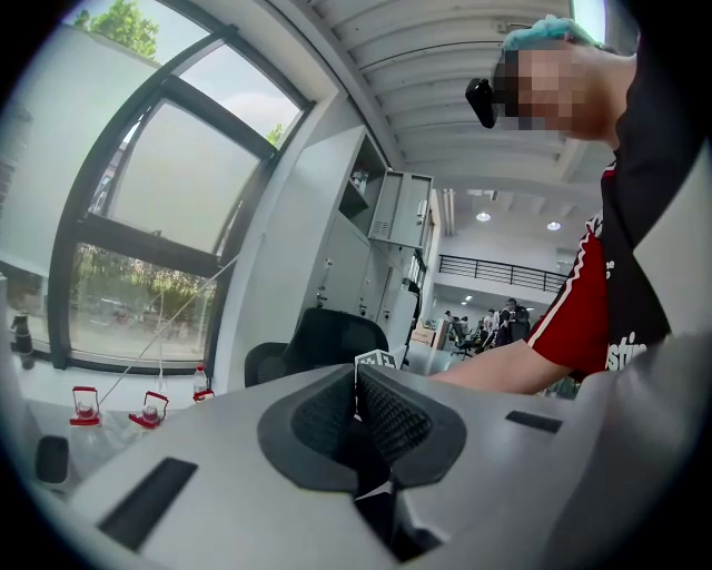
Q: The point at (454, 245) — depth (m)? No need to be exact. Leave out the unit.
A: 5.7
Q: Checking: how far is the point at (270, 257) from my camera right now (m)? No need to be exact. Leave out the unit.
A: 0.7
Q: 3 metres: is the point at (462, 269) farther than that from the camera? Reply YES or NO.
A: YES.
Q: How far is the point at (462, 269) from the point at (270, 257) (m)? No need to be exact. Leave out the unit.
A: 6.6
